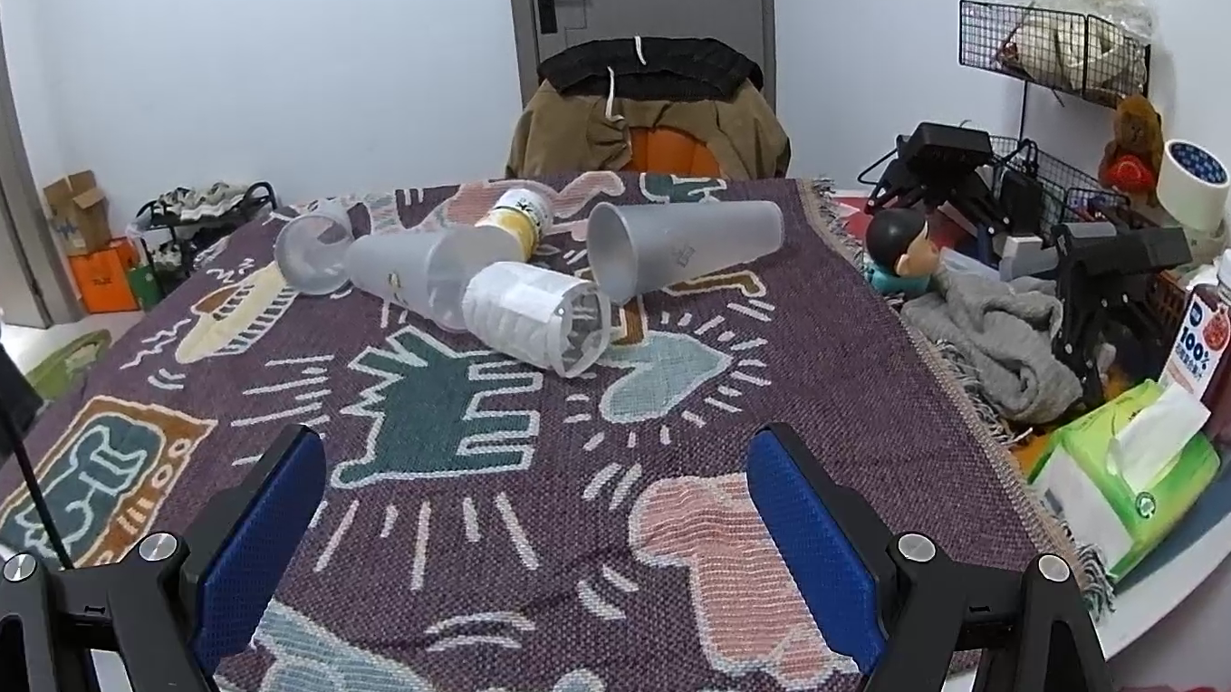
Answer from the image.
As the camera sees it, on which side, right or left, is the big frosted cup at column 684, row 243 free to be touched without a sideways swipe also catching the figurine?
left

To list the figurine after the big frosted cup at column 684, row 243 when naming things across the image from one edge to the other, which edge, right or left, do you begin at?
left

